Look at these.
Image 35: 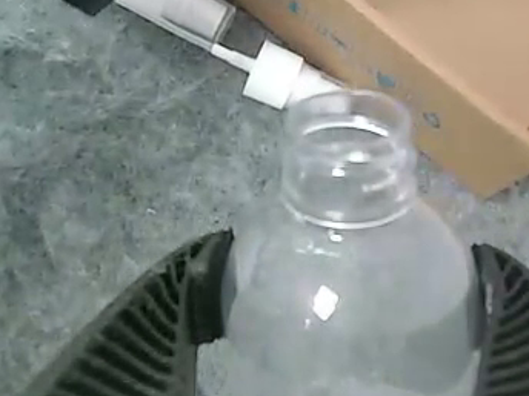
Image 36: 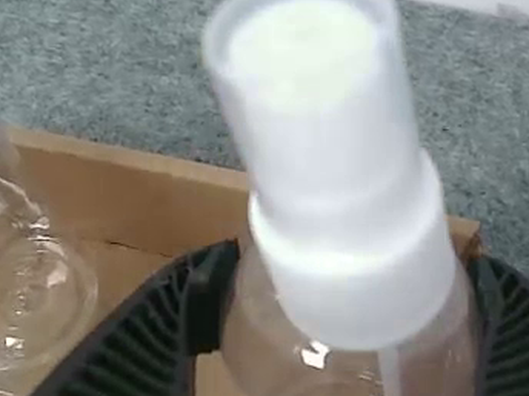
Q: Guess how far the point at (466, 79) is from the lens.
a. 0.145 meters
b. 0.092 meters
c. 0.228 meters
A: c
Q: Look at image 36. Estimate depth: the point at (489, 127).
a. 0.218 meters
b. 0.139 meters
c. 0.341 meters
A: a
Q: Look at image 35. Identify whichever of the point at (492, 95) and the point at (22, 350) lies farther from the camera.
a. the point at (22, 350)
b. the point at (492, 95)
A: b
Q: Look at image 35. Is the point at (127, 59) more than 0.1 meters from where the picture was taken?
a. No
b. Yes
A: b
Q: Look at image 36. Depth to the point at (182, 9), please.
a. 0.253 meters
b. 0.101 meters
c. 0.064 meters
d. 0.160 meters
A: a
